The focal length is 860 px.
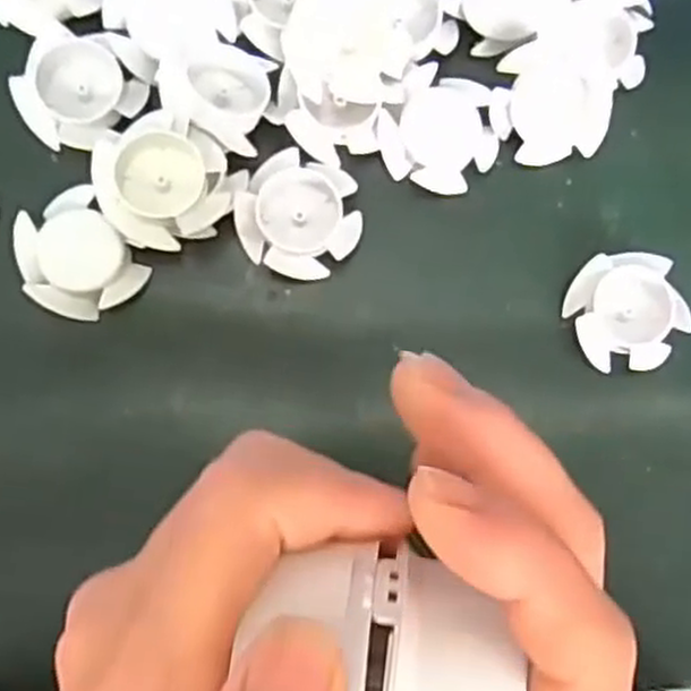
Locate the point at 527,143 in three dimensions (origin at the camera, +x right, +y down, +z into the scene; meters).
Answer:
(0.063, -0.069, 0.295)

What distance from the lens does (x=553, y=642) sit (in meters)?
0.14

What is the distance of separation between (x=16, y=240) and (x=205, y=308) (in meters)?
0.06

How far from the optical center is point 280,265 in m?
0.29

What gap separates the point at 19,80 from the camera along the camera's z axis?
0.29 m

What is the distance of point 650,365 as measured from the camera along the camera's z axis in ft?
0.96

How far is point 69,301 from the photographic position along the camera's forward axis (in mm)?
288

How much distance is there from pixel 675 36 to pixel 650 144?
41 millimetres

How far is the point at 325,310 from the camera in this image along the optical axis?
0.977ft

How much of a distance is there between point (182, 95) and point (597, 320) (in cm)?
15.4

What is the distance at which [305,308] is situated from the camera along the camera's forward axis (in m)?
0.30

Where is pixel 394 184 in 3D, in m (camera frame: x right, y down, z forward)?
(0.018, -0.056, 0.305)

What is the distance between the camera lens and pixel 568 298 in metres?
0.30

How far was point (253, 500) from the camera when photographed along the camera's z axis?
148 mm

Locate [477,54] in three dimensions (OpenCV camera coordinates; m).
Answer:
(0.048, -0.102, 0.309)
